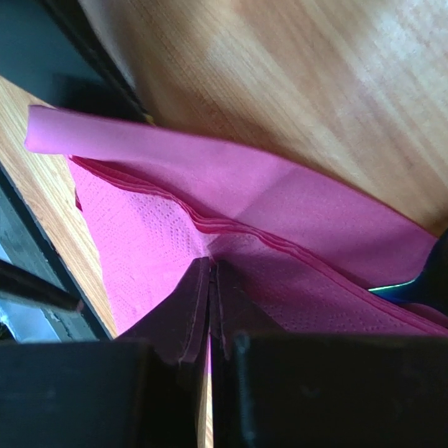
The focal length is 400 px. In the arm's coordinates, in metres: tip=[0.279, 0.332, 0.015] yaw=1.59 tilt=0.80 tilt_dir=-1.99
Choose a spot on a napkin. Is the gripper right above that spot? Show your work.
Napkin: pixel (188, 196)
Where the gripper would land: (208, 268)
Error right in the image ≈ -0.007 m
Error up in the image ≈ 0.028 m
Image right, in the arm's axes = (cos(yaw), sin(yaw)) = (cos(1.59), sin(1.59)) = (-0.019, 1.000)
Image up, in the arm's axes = (-sin(yaw), cos(yaw)) = (-1.000, -0.019)
Move = error right * image right + error up * image up = -0.007 * (-0.019, 1.000) + 0.028 * (-1.000, -0.019) = (-0.028, -0.008) m
Target = tip + move = (0.279, 0.332) + (-0.028, -0.008) = (0.251, 0.324) m
Length of the move = sqrt((-0.028)^2 + (-0.008)^2) = 0.029 m
Lined up (within 0.02 m)? 0.029 >= 0.02, so no
